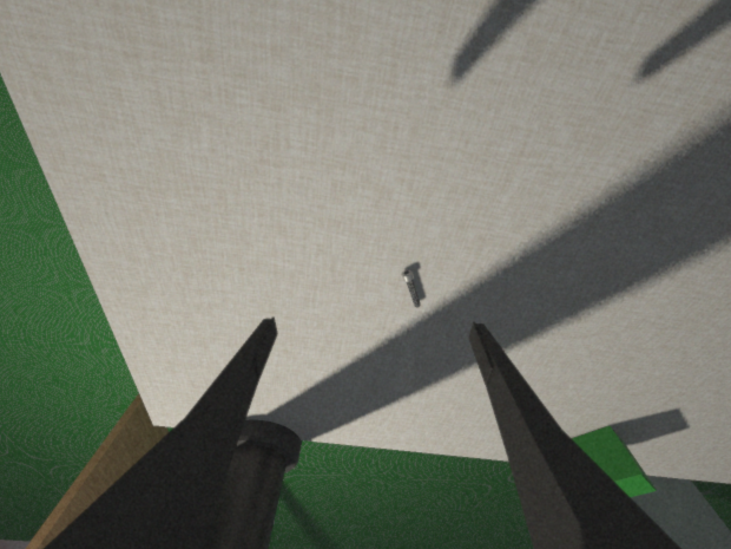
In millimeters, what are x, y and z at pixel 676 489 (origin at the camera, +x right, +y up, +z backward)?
(1276, -879, -1207)

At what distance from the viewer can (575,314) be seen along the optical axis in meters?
0.23

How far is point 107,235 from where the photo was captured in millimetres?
197

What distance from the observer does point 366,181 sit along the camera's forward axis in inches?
6.81

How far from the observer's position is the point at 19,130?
0.86 meters

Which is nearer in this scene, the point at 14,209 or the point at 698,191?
the point at 698,191

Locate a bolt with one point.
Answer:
[410,287]

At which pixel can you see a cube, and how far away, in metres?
(616,459), 0.294 metres

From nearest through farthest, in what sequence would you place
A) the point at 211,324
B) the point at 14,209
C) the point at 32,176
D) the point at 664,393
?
1. the point at 211,324
2. the point at 664,393
3. the point at 32,176
4. the point at 14,209

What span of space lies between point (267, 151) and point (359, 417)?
0.27 meters

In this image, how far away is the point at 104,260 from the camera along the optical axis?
20.8 cm

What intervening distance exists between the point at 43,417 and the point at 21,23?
2531mm

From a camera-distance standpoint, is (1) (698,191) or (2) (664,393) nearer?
(1) (698,191)

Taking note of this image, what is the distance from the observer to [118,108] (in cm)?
15.4

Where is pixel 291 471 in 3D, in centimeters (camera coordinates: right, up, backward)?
(-51.3, -137.7, -208.5)

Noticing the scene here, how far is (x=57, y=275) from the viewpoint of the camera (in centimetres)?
115.5

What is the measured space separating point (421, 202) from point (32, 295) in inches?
68.44

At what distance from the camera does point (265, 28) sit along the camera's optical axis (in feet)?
0.44

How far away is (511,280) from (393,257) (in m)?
0.09
